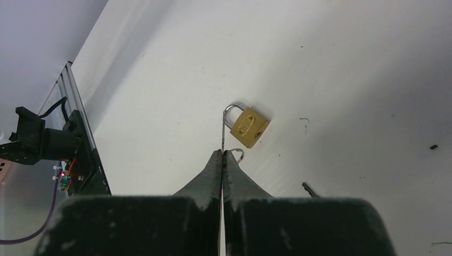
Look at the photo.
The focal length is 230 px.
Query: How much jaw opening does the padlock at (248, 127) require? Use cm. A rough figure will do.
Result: 4 cm
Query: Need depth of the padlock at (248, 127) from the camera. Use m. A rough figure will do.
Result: 0.25 m
